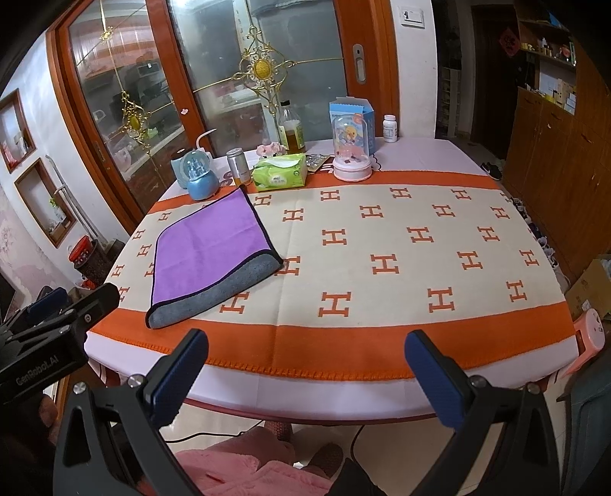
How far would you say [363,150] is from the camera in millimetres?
551

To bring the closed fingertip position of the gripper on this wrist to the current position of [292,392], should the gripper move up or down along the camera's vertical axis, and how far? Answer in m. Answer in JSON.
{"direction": "down", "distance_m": 0.142}

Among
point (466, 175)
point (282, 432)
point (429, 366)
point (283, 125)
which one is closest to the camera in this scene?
point (429, 366)

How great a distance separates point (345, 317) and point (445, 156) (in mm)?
688

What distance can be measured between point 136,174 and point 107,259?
662 millimetres

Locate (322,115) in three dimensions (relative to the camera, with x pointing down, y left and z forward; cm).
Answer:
(-59.1, -6.4, 80.5)

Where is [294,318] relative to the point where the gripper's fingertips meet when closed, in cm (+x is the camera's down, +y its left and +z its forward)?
(5.1, 2.0, 23.0)

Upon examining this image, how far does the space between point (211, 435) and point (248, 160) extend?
1.269 m

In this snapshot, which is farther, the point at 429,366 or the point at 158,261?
the point at 158,261

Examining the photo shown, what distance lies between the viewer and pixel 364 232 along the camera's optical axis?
0.458 metres

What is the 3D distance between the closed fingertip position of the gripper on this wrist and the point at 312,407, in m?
0.209

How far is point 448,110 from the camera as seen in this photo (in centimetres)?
243.7

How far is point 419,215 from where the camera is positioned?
0.468m

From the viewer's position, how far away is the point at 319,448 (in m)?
0.779

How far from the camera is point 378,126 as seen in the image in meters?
0.765

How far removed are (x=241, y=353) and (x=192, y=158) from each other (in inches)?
22.57

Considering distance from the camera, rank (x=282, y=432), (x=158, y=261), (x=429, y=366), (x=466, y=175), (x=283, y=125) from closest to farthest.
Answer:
(x=429, y=366) → (x=158, y=261) → (x=466, y=175) → (x=283, y=125) → (x=282, y=432)

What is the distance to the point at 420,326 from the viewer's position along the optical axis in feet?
1.025

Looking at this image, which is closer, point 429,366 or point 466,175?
point 429,366

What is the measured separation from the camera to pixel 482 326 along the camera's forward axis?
0.284 meters

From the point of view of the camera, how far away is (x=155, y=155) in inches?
37.58

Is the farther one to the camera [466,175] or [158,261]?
[466,175]

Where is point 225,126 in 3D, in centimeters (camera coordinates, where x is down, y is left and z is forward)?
(-59.2, 35.2, 84.6)

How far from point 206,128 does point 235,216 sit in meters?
0.600

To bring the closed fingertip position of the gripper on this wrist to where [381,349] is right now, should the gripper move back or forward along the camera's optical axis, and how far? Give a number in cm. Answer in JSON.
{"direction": "forward", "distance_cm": 17.4}

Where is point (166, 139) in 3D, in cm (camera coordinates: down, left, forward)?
(-61.0, 69.1, 88.4)

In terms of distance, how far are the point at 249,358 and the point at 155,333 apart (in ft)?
0.702
